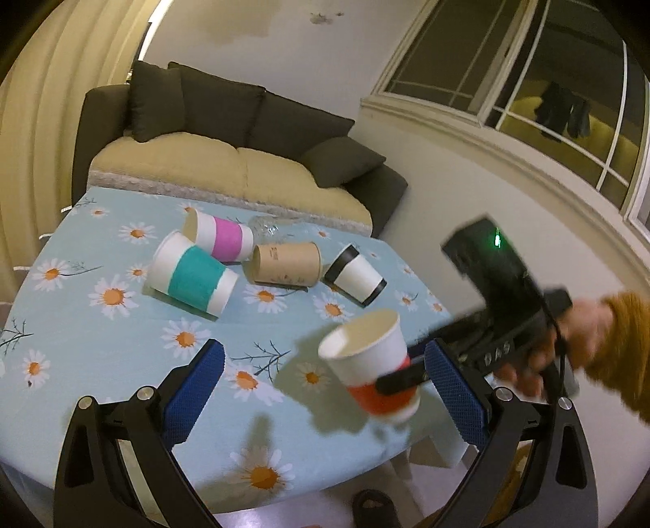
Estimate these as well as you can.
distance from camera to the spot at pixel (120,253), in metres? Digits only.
0.254
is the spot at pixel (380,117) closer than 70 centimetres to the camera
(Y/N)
N.
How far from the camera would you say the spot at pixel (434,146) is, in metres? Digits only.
0.934
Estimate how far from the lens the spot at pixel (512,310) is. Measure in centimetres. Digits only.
14.3
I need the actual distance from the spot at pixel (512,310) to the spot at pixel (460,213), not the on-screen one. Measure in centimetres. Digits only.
82.6
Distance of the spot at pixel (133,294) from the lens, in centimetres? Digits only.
22.4
